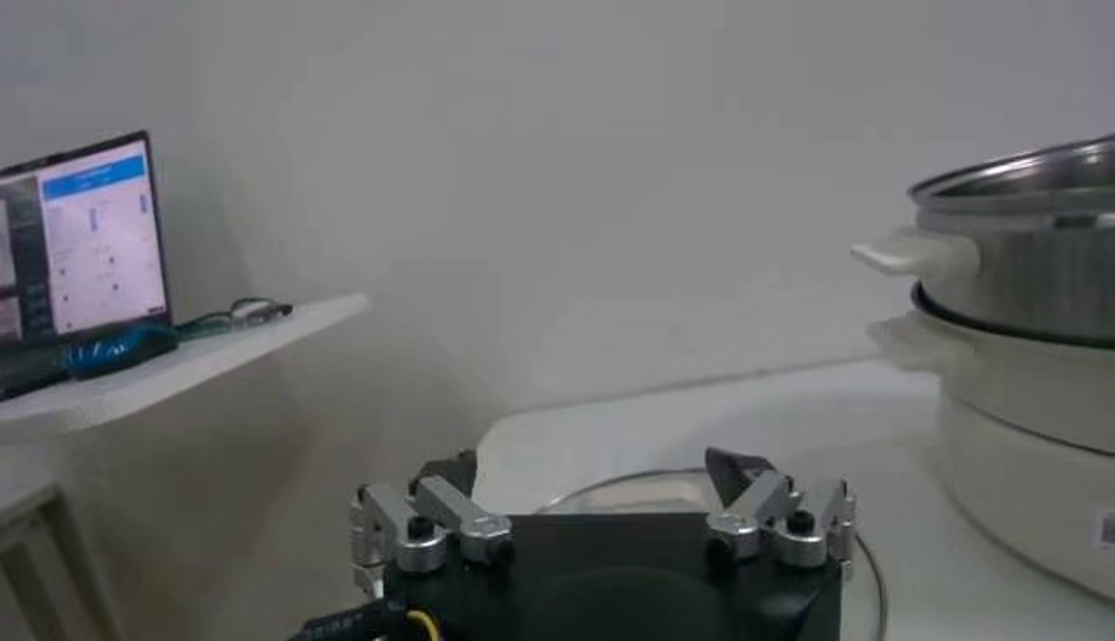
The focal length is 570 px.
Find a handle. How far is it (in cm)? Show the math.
Location: (915, 253)
Opposite edges: (858, 244), (979, 262)
Span in the image = √((979 - 858)² + (262 - 244)²) = 122 px
Real span ≈ 7.4 cm
Distance = focal length · real span / span in the image = 570 · 7.4 / 122 = 34.6 cm
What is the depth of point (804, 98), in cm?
63.4
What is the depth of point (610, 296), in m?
0.722
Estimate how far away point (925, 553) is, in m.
0.360
